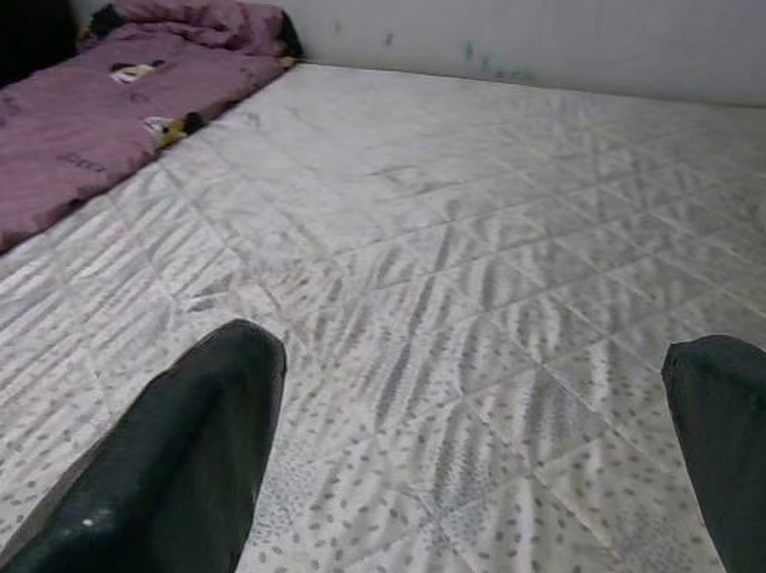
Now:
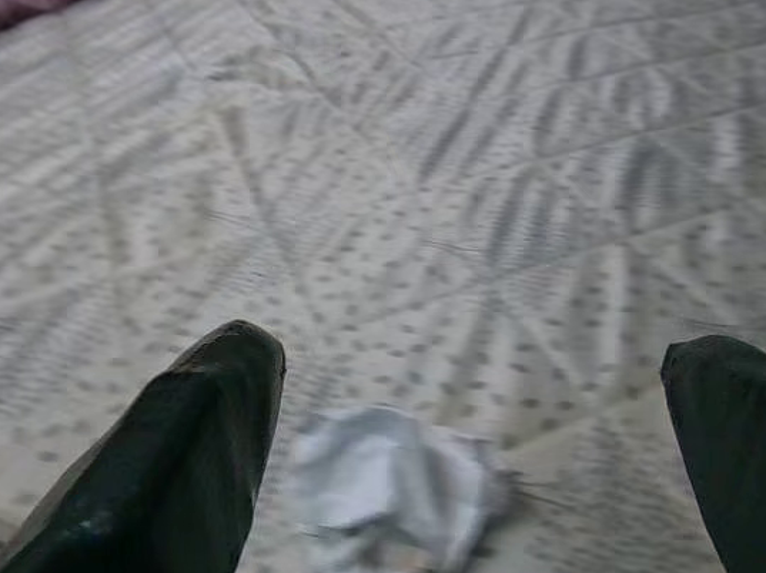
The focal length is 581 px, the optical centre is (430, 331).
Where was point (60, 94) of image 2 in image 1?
[65, 334]
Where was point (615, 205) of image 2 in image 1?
[523, 440]
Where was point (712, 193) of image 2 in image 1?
[591, 422]
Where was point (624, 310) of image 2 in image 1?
[532, 539]
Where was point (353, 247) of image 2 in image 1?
[333, 493]
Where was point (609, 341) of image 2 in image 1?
[524, 568]
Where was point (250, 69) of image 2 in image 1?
[226, 299]
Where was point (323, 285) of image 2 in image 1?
[314, 533]
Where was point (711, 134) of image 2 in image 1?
[589, 363]
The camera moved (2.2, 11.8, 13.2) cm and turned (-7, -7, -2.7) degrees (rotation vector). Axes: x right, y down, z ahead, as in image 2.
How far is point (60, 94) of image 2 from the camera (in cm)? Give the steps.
In image 1: (65, 334)
Lens distortion: small
Corrected for the turn = (65, 334) rotated by (7, 7, 2.7) degrees = (157, 250)
Disparity in y = 250 − 94 = 156 px
Pixels from centre = 250 − 331 = -81 px
Depth = (focal length × move down − pixels from centre × move ahead) / disparity = (581 × 11.8 − (-81) × 13.2) / 156 = (6855.8 − (-1069.2)) / 156 = 7925 / 156 = 50.8 cm
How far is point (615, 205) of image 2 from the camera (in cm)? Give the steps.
In image 1: (523, 440)
Lens distortion: small
Corrected for the turn = (523, 440) rotated by (7, 7, 2.7) degrees = (592, 376)
Disparity in y = 376 − 205 = 171 px
Pixels from centre = 376 − 331 = 45 px
Depth = (focal length × move down − pixels from centre × move ahead) / disparity = (581 × 11.8 − 45 × 13.2) / 171 = (6855.8 − 594) / 171 = 6261.8 / 171 = 36.6 cm
